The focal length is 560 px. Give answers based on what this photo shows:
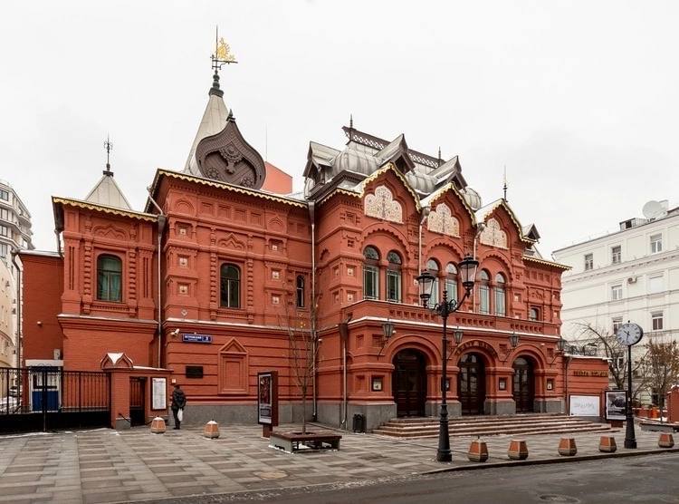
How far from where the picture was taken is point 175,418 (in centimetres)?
2311

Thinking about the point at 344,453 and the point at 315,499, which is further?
the point at 344,453

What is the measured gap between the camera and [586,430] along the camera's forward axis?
27.3 m

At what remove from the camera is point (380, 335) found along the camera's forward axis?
948 inches

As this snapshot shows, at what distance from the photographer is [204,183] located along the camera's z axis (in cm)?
2616

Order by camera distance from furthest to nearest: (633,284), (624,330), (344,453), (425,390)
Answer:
(633,284), (425,390), (624,330), (344,453)

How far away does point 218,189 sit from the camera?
26.7 metres

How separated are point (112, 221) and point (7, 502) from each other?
1726cm

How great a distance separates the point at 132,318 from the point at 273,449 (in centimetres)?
1121

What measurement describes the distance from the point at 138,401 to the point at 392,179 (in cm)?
1583

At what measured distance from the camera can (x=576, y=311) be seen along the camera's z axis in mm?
56906

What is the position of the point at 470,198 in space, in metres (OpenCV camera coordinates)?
(8.57, -3.47, 36.88)

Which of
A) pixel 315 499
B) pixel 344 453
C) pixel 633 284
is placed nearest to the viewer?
pixel 315 499

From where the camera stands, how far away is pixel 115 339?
82.3ft

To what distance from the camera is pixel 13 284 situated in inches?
3017

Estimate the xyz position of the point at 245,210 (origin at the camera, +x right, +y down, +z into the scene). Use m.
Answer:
(-4.61, -2.03, 27.67)

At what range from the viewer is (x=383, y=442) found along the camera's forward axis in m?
20.0

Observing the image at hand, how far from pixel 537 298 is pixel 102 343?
88.5ft

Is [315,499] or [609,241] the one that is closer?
[315,499]

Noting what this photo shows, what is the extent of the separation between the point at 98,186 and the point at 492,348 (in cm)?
2067

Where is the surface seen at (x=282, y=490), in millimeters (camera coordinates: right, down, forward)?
(-1216, 5047, 11906)

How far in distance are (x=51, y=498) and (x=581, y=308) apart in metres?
54.6
